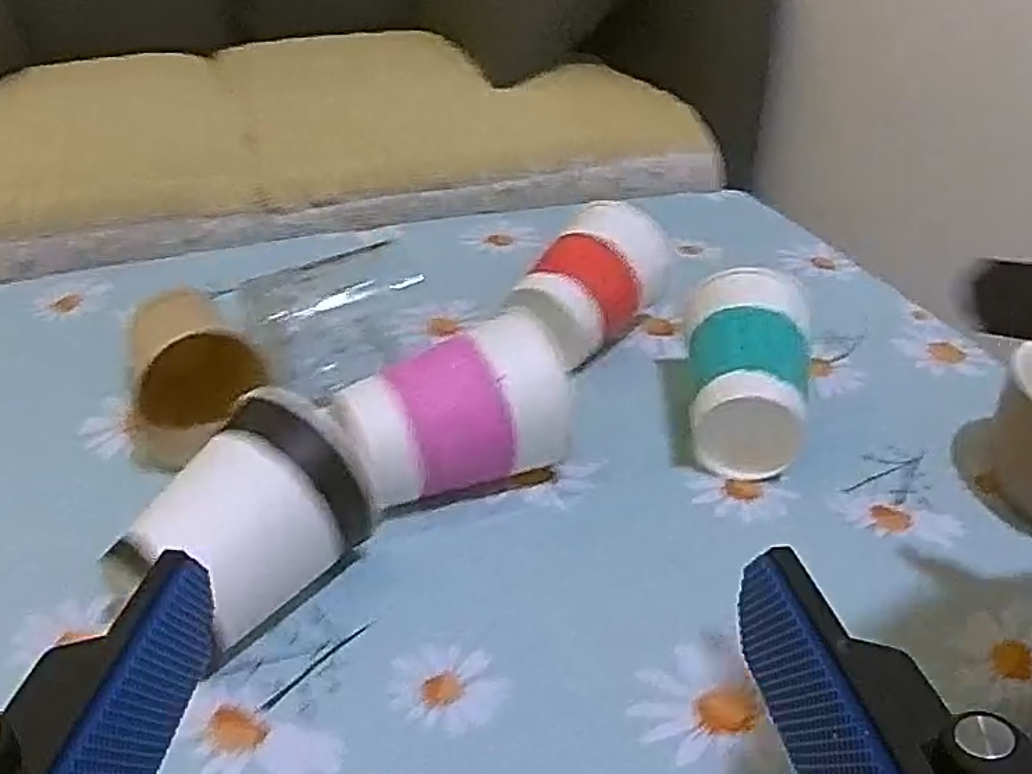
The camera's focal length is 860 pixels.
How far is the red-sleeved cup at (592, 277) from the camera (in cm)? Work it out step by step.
True size: about 6.2 cm
Endpoints: (553, 242), (636, 317)
Size in pixels = sqrt((636 - 553)^2 + (317 - 242)^2) = 112 px
Depth = focal length * true size / size in pixels = 860 * 6.2 / 112 = 47.6 cm
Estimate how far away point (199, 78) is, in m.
1.07
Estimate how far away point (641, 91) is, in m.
1.10
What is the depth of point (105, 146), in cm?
87.1
